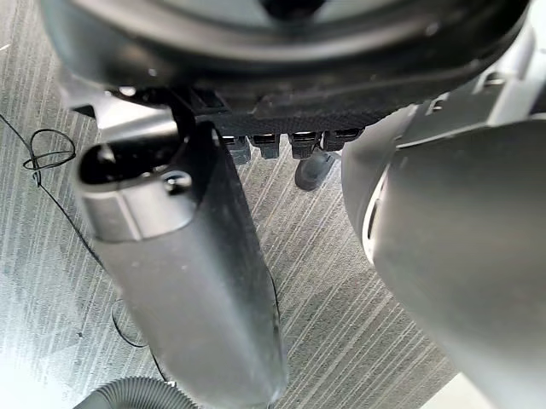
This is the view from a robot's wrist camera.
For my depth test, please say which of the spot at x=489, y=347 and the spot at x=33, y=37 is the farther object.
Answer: the spot at x=33, y=37
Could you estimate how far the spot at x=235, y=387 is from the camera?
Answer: about 7.3 cm
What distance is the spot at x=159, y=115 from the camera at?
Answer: about 4.9 cm
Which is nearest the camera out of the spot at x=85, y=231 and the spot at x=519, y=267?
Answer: the spot at x=519, y=267
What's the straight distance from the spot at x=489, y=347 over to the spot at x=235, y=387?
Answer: about 7.2 cm
